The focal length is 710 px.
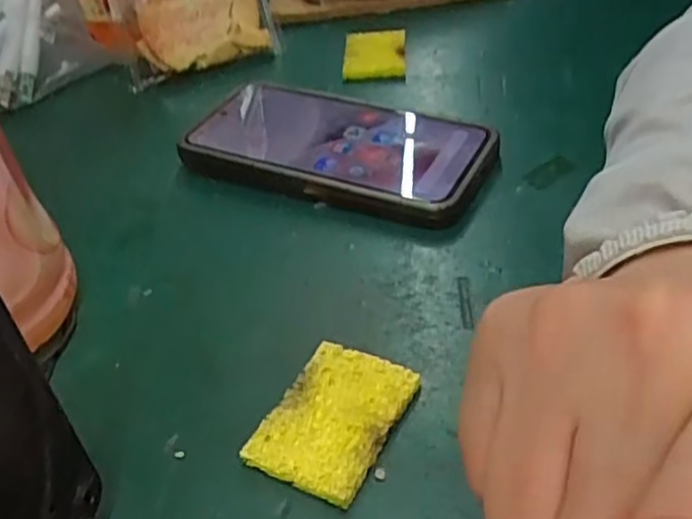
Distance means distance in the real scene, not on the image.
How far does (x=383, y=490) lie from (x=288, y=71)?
323 millimetres

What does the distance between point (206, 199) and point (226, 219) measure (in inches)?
0.86

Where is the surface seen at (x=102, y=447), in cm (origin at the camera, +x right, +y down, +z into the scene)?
(-8.5, 6.6, 25.0)

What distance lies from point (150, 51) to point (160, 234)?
0.556ft

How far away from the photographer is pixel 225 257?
320mm

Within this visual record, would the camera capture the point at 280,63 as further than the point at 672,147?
Yes

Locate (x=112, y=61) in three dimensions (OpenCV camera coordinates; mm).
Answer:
(-153, -130, 468)

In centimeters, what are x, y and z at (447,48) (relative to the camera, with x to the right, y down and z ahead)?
(6.5, -13.5, 45.5)

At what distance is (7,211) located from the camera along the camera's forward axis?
259 millimetres

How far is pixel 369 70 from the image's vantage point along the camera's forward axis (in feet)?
1.439

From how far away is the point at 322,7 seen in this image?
0.507m

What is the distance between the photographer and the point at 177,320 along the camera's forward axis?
0.965ft

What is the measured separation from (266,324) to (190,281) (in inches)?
1.82

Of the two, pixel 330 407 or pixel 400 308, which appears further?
pixel 400 308

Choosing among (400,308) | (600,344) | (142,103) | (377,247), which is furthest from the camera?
(142,103)

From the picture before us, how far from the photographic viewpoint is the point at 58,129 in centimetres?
43.1

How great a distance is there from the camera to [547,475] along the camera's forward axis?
128 mm

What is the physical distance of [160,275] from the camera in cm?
31.5

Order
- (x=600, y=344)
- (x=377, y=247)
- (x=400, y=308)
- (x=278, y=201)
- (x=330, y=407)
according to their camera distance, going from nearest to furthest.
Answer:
(x=600, y=344) < (x=330, y=407) < (x=400, y=308) < (x=377, y=247) < (x=278, y=201)

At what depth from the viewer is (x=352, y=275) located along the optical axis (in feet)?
1.000

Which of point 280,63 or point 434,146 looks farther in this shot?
point 280,63

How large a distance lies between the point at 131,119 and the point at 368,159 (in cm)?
16.9

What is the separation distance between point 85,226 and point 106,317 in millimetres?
69
